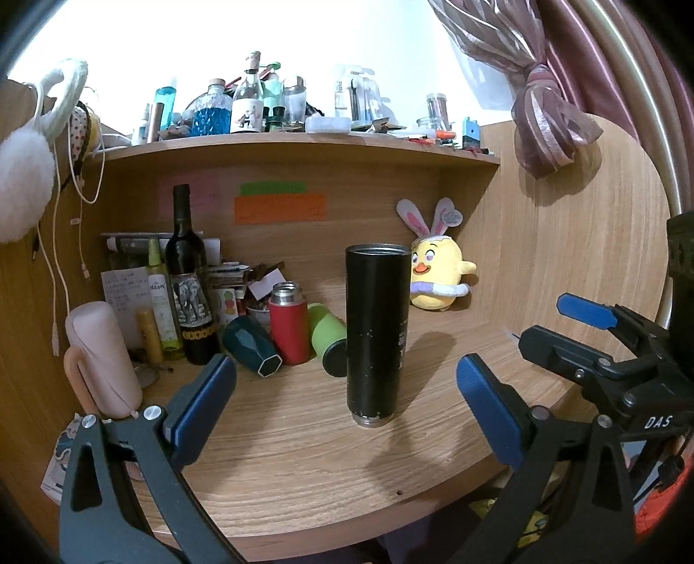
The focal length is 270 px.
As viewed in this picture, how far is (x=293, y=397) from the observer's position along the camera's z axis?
337 mm

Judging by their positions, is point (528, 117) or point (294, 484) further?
point (528, 117)

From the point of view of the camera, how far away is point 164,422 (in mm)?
61

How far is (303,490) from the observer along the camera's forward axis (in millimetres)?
196

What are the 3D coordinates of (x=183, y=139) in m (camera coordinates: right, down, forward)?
(-0.221, -0.193, 0.275)

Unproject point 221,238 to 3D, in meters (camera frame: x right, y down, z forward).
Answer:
(-0.272, -0.093, 0.530)

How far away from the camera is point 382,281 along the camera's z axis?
0.228m

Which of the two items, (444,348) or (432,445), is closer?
(432,445)

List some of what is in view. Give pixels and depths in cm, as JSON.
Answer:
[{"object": "desk", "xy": [303, 455], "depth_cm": 24.1}]

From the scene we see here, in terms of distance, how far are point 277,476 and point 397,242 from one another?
1.942 ft

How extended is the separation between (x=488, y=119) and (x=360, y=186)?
377 millimetres

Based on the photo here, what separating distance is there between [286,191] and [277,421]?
0.455m

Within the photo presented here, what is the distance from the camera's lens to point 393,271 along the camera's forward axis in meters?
0.228

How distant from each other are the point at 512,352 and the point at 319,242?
47.7cm

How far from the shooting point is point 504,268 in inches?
19.68

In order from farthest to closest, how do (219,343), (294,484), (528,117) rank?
(219,343) → (528,117) → (294,484)

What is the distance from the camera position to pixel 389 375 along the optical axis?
0.258 m

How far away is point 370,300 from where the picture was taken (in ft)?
0.768
